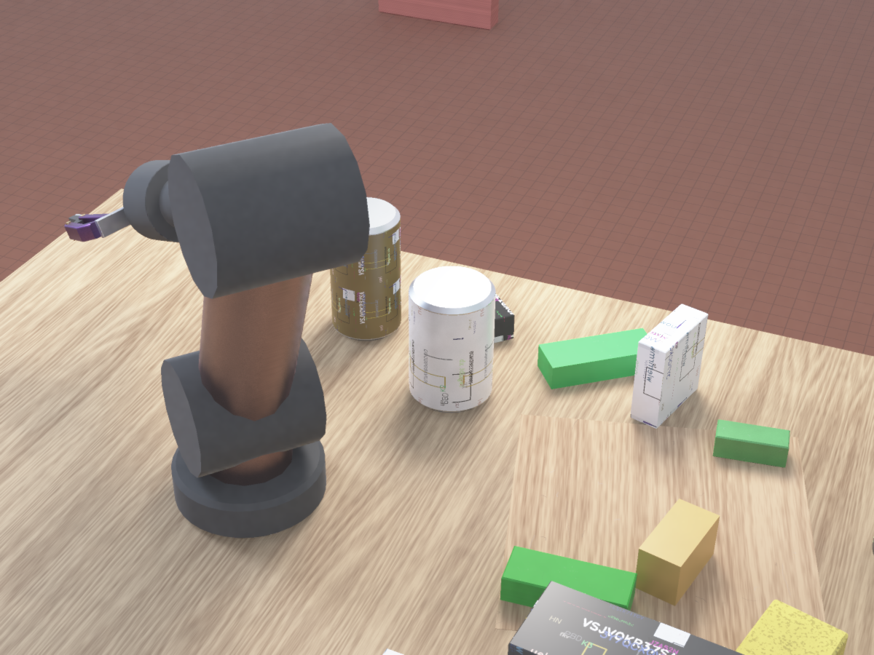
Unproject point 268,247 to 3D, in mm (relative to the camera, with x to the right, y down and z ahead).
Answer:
(-102, -49, 824)

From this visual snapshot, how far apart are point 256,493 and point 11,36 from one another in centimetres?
277.6

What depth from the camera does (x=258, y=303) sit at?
889mm

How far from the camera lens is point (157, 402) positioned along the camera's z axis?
1.20m

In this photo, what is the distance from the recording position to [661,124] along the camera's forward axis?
3094 mm

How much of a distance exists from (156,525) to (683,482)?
1.395 feet

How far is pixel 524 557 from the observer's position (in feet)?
3.29

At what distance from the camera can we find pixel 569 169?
9.538ft

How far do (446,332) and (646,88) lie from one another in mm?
2256

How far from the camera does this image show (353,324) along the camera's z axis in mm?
1265

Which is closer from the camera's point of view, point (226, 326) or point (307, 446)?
point (226, 326)

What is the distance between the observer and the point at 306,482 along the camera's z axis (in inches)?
41.62

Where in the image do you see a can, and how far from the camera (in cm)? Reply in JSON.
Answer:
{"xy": [371, 281], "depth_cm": 123.7}

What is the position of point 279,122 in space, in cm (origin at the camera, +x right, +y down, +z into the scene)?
(-35.9, -46.6, 309.0)

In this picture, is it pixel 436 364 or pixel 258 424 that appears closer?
pixel 258 424

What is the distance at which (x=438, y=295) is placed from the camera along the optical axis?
114.1 centimetres

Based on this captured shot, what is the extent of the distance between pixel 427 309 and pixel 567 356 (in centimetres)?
15.8

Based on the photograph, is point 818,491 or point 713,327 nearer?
point 818,491
